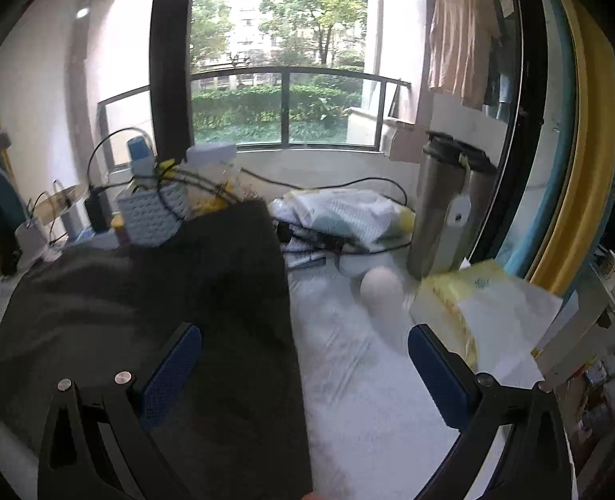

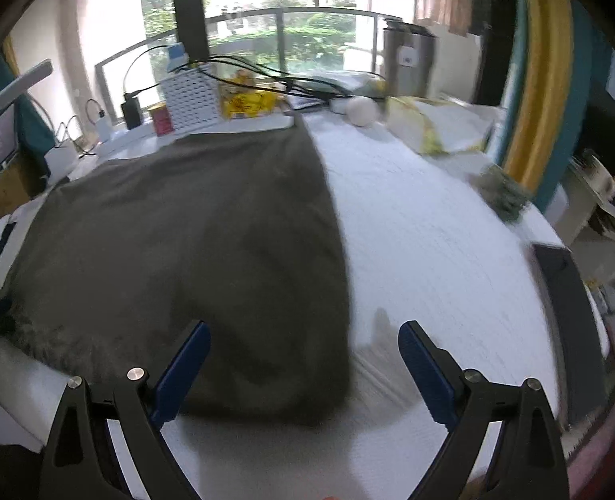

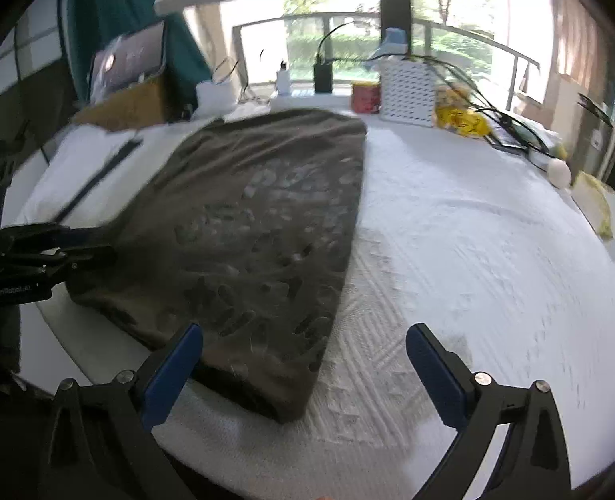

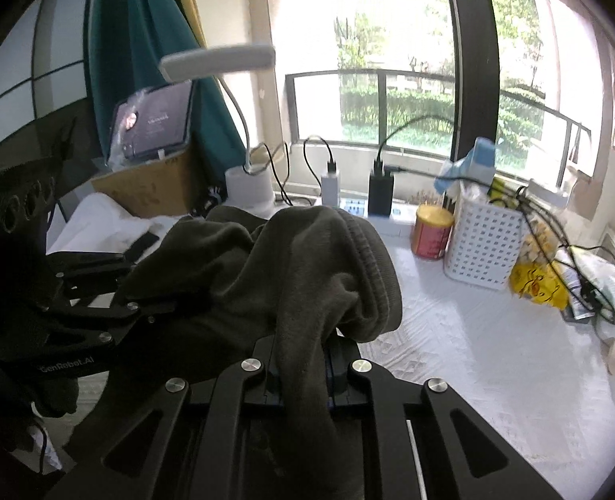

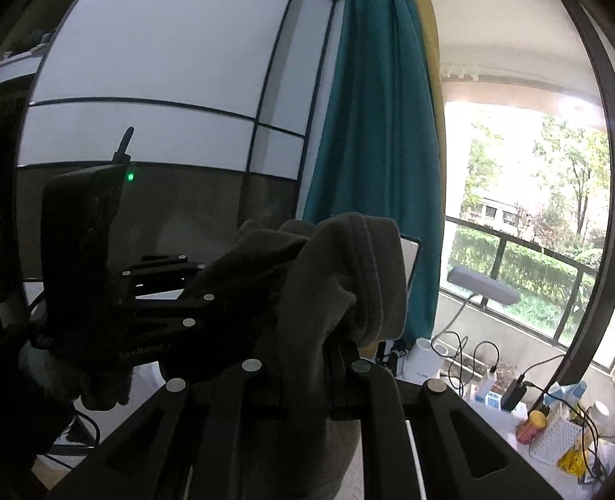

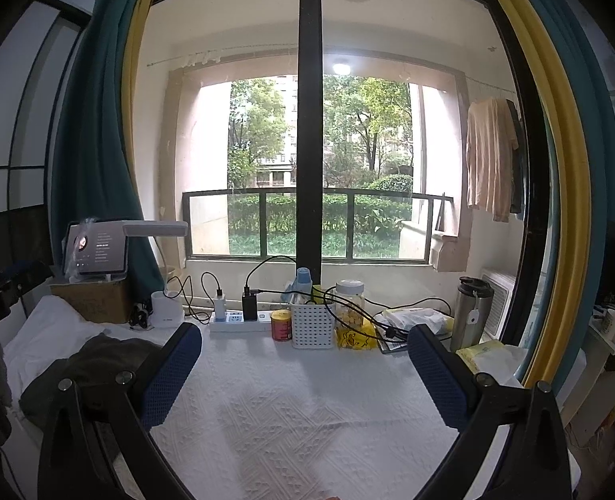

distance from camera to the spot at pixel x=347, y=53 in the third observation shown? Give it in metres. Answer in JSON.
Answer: {"value_m": 1.445}
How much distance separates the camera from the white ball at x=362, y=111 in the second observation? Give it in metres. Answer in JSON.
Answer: {"value_m": 0.288}
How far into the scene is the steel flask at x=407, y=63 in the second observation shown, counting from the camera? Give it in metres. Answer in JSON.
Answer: {"value_m": 0.245}
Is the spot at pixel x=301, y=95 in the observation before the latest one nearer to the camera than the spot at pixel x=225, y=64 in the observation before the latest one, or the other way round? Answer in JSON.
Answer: {"value": "spot at pixel x=225, y=64 in the observation before the latest one"}
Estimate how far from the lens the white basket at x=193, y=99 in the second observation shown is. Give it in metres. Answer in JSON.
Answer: {"value_m": 0.324}
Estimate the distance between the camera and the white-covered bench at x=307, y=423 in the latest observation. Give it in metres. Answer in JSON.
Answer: {"value_m": 0.317}
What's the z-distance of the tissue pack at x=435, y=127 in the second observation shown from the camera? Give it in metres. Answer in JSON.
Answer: {"value_m": 0.226}
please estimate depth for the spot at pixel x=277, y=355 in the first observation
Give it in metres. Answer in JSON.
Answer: {"value_m": 0.196}
